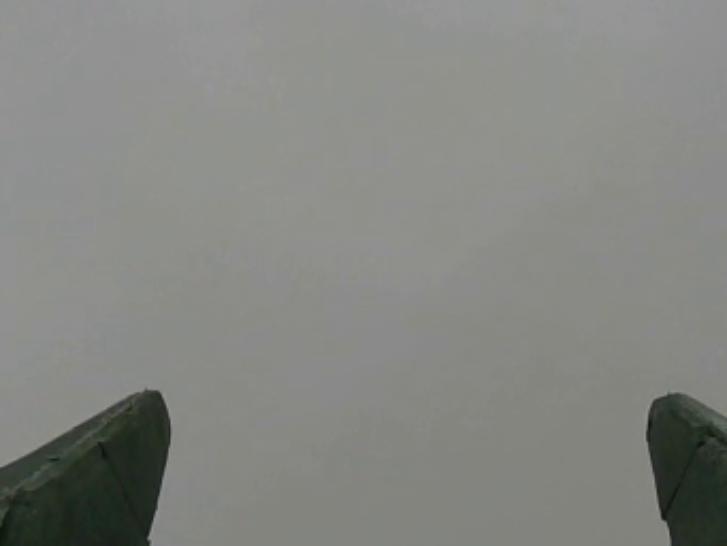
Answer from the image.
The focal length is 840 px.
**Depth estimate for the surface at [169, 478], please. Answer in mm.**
357 mm

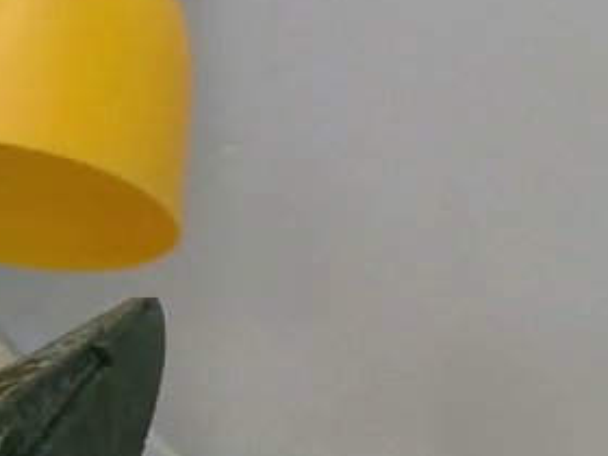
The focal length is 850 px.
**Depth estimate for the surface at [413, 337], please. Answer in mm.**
538 mm

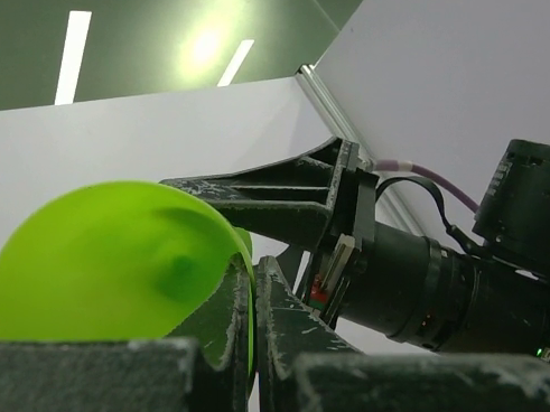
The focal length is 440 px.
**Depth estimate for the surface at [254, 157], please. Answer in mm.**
743 mm

